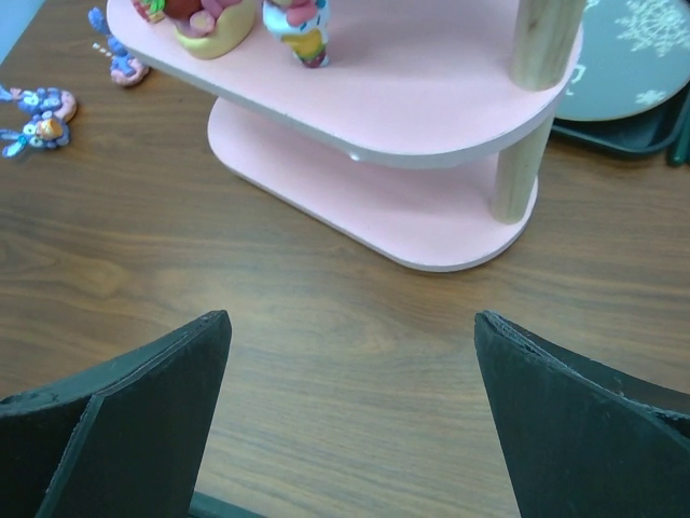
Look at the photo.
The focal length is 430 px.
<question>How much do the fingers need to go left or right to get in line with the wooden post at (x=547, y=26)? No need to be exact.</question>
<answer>9 centimeters right</answer>
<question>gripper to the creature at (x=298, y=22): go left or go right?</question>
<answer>left</answer>
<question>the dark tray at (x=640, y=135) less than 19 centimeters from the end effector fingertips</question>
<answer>nope</answer>
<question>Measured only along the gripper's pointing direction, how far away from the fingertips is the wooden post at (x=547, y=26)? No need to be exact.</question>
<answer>13 centimeters</answer>
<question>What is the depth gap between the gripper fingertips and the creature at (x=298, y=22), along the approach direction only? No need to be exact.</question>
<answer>17 centimeters</answer>
